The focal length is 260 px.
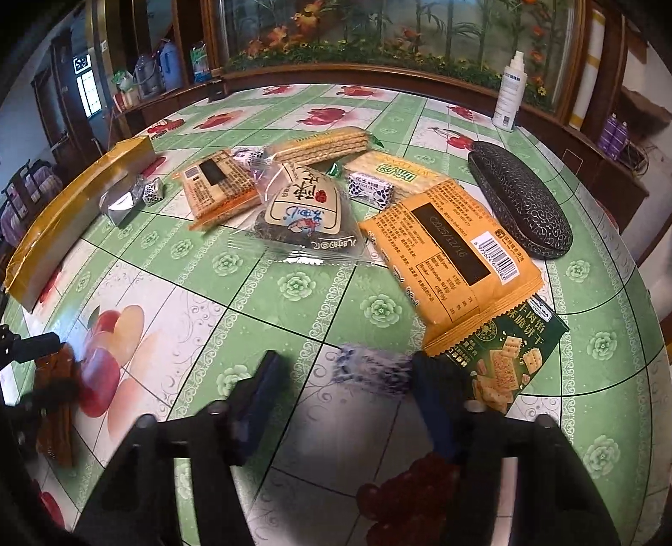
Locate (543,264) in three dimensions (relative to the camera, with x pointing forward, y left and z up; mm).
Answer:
(156, -159, 9)

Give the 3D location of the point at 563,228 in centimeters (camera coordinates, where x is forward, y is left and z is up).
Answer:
(13.8, -16.7, 3.6)

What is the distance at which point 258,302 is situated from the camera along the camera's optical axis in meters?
0.14

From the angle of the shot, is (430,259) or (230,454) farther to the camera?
(430,259)

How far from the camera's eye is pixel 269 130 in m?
0.31

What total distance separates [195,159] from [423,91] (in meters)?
1.06

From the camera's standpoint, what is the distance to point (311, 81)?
1.00 m

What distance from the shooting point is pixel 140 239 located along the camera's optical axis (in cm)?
18.7

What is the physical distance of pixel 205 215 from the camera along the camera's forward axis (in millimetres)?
170

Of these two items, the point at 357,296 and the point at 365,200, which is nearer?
the point at 357,296

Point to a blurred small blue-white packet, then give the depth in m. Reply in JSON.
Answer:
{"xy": [371, 368], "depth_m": 0.104}

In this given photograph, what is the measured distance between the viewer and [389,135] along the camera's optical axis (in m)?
0.29

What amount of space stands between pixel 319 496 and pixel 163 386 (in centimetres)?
9.9

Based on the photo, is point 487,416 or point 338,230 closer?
point 487,416

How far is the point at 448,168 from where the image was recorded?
9.47 inches

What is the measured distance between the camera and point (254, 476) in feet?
0.29

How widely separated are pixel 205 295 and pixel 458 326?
0.15 m

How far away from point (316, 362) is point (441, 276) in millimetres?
76
